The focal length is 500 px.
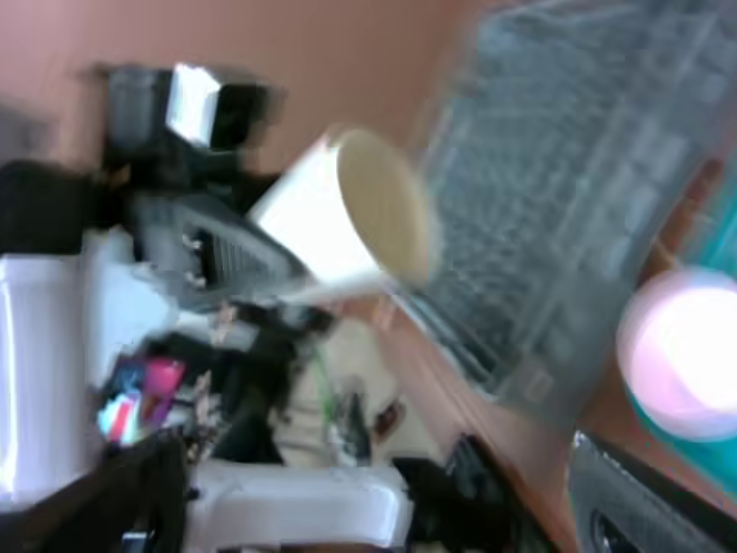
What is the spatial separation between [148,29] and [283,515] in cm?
74.1

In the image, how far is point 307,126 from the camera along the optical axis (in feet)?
2.895

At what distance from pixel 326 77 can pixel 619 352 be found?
64.1cm

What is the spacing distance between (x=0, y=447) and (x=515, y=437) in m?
0.513

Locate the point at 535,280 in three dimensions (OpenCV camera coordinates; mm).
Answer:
(214, 5, 636)

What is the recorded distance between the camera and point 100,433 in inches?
14.57

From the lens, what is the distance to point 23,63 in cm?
76.7

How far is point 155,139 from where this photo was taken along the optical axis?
32.5cm

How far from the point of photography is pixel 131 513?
0.250 feet

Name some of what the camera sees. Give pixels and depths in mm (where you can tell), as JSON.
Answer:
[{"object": "pink bowl", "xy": [700, 346], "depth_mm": 412}, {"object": "rack", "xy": [610, 169]}, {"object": "cup", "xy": [347, 215], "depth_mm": 214}]

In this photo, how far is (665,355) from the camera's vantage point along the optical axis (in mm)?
429

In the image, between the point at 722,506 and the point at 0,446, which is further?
the point at 722,506

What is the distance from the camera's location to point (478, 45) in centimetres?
83.7

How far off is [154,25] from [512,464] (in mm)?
823

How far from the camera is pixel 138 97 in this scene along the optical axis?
32.3 cm

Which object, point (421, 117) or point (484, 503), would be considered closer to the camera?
point (484, 503)

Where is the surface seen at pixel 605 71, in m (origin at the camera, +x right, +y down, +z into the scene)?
(0.299, -0.258, 0.618)
